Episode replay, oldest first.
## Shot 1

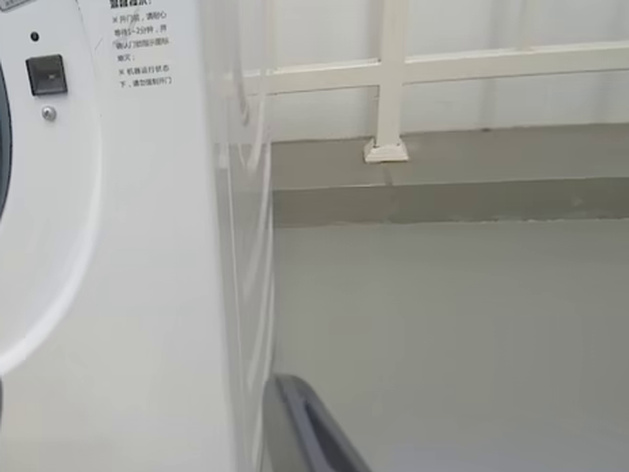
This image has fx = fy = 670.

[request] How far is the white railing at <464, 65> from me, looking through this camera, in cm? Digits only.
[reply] 108.5
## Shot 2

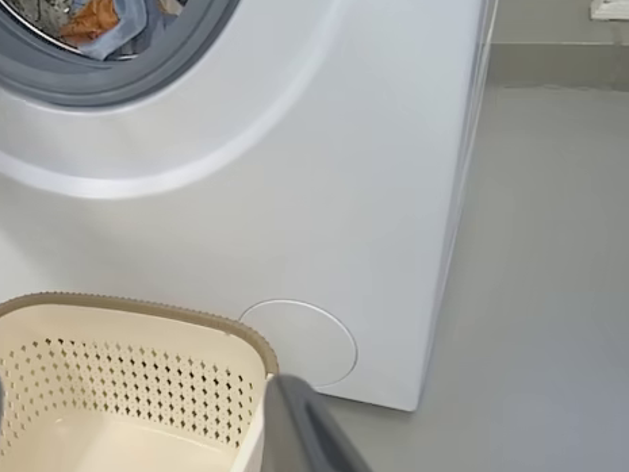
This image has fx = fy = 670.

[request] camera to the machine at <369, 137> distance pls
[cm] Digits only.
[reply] 45.5
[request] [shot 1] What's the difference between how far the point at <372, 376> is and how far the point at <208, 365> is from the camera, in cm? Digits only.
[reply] 38.4
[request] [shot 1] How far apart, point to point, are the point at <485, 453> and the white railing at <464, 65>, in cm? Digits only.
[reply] 59.7
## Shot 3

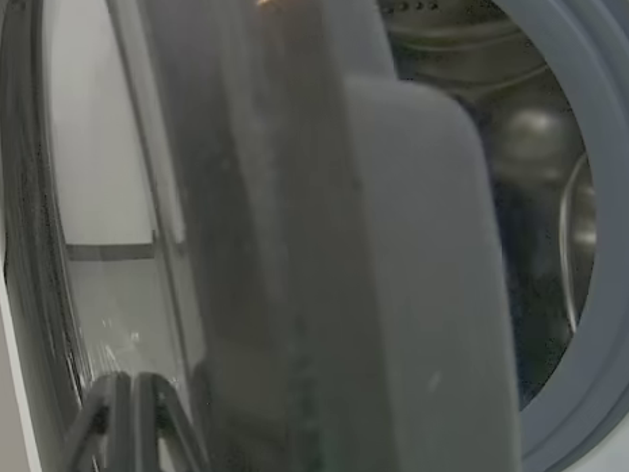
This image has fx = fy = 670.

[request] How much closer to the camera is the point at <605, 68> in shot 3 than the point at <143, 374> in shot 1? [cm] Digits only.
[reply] 17.1
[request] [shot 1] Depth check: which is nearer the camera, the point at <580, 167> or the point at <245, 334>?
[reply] point at <245, 334>
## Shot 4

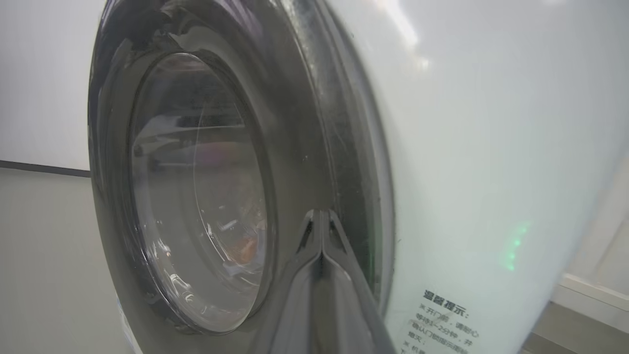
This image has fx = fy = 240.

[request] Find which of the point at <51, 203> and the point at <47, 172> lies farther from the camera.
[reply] point at <47, 172>
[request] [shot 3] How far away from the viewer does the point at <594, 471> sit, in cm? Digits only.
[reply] 29.0
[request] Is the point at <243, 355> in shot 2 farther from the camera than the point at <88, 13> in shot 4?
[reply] nope
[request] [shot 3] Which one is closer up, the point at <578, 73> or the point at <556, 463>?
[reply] point at <578, 73>
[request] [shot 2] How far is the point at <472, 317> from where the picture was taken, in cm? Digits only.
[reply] 71.3
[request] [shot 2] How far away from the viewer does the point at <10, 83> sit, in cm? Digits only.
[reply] 50.3
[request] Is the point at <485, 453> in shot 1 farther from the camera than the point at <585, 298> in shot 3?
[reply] yep
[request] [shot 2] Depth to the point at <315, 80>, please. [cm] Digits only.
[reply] 44.0
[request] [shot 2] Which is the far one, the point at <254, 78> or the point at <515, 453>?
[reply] point at <515, 453>
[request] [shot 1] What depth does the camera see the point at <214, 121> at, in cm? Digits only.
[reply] 36.8
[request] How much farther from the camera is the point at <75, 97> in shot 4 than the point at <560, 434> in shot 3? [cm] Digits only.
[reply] 80.6
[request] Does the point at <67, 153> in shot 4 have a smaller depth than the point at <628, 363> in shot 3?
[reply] nope
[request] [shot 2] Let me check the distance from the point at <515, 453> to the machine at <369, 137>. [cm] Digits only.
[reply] 29.5
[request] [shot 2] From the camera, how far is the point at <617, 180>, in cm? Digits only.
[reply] 93.3
